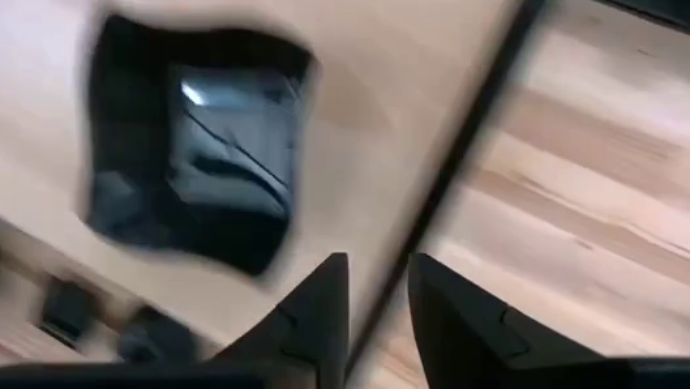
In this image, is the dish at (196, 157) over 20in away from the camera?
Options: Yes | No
No
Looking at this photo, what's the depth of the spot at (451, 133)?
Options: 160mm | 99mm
160mm
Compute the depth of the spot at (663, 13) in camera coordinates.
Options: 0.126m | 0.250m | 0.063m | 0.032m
0.250m
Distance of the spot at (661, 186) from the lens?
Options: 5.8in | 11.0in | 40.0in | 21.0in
11.0in
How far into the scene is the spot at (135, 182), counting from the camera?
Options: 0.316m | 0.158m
0.158m
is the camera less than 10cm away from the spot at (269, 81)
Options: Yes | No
No
